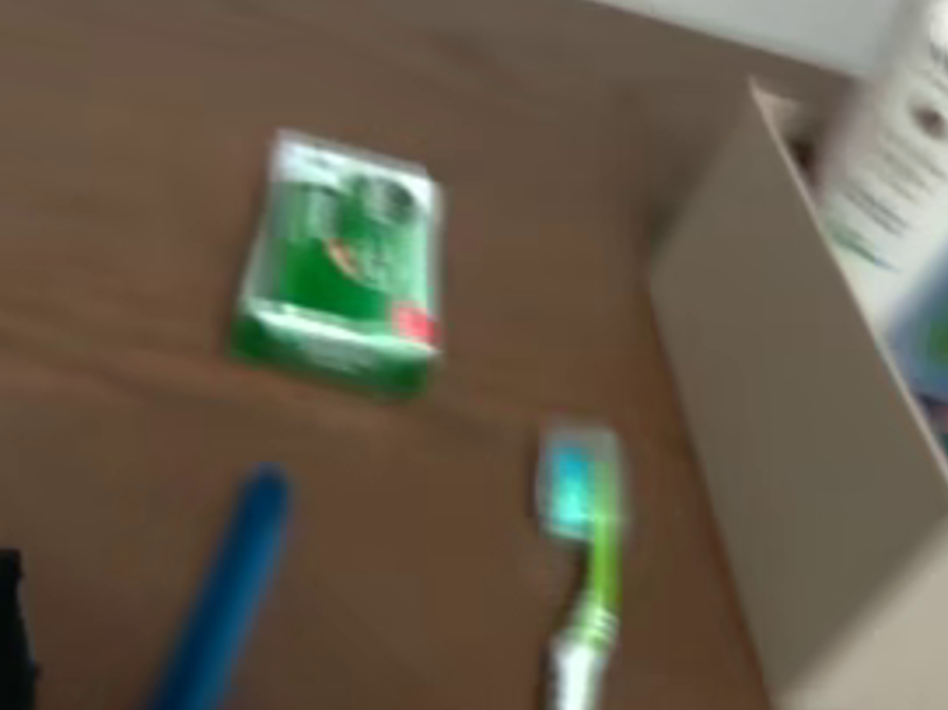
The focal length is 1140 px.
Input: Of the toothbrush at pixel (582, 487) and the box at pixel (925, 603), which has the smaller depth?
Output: box
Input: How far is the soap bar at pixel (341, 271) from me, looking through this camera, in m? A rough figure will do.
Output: 0.34
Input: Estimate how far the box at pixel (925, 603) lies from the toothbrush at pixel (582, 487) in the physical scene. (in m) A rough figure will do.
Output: 0.11
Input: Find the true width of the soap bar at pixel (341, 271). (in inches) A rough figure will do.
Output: 2
